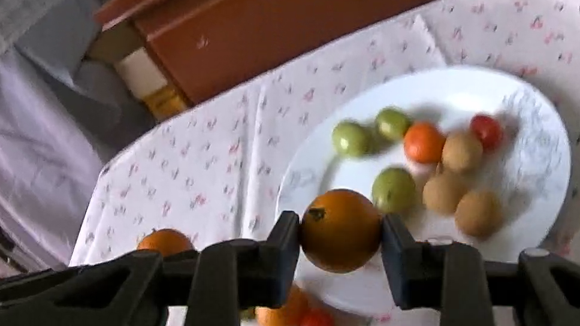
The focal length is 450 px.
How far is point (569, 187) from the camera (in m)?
0.241
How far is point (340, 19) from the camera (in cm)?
46.7
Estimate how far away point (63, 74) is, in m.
0.579
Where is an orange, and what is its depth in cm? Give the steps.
Location: (338, 238)
Edges: (316, 265), (365, 197)
Size in the image = sqrt((365 - 316)^2 + (265 - 197)^2) = 84 px
Physical size ≈ 2.7 cm
Distance from the camera = focal length * physical size / size in the image = 450 * 2.7 / 84 = 14.5 cm
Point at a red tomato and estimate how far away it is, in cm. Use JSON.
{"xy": [485, 127], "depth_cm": 27.8}
